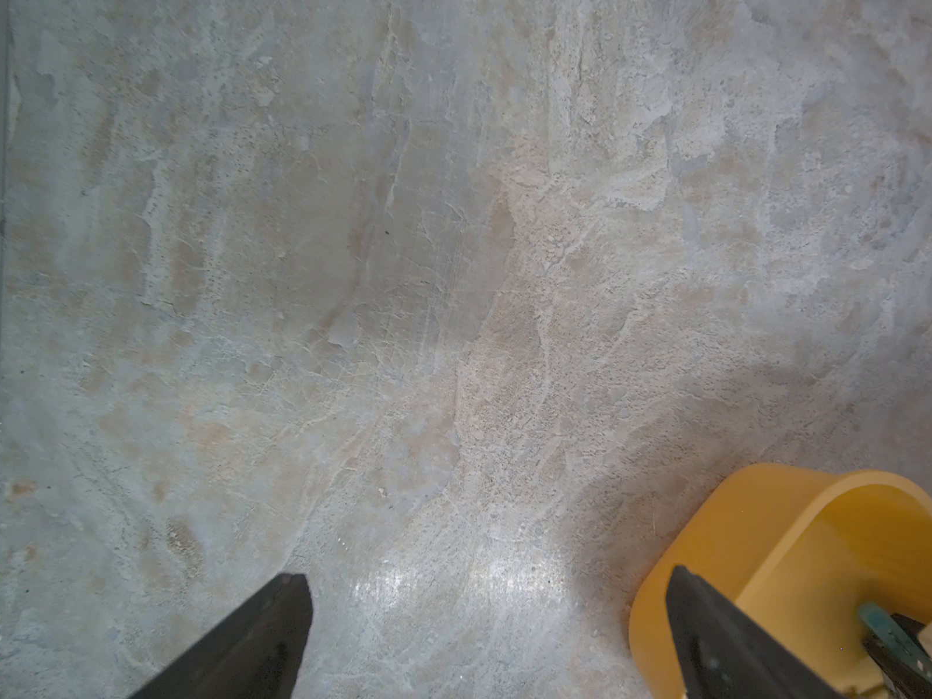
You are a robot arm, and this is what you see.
(1) How far must you still advance to be level with the box at (732, 532)? Give it in metres. Digits only.
Solution: 0.070
(2) left or right of the gripper, the box at (732, 532)?
Solution: right
